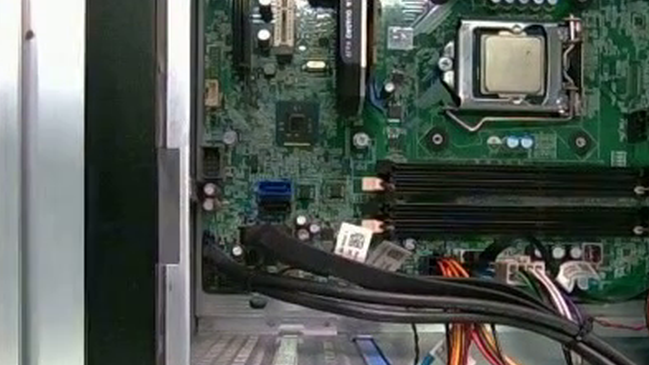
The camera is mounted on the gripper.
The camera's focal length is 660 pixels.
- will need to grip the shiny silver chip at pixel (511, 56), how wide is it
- Close to 3.3 centimetres.
